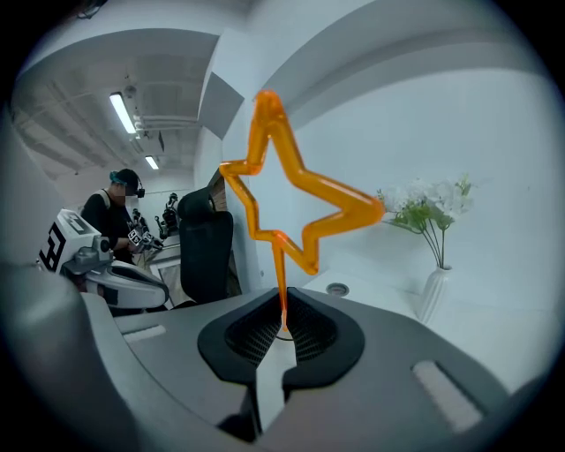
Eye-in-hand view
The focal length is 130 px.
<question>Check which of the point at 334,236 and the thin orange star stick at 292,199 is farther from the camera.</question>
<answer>thin orange star stick at 292,199</answer>
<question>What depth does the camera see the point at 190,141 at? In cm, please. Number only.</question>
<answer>291.9</answer>
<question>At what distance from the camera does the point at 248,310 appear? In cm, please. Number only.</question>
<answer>7.0</answer>
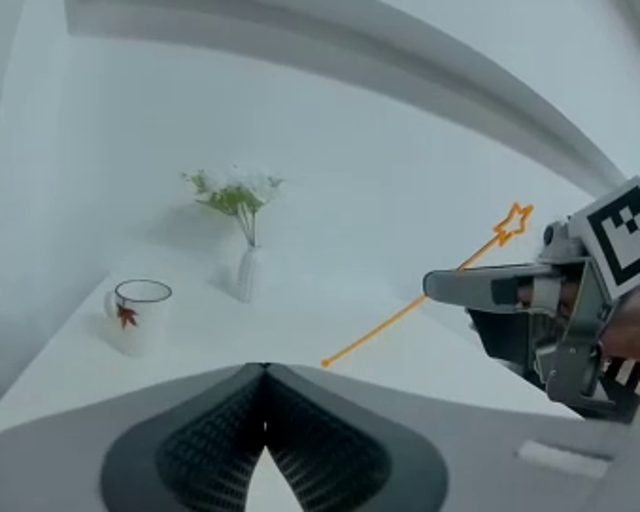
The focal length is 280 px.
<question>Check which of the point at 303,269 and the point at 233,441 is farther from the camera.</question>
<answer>point at 303,269</answer>
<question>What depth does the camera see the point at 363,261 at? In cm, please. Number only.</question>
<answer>80.8</answer>
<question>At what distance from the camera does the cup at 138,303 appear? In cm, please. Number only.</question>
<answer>30.5</answer>
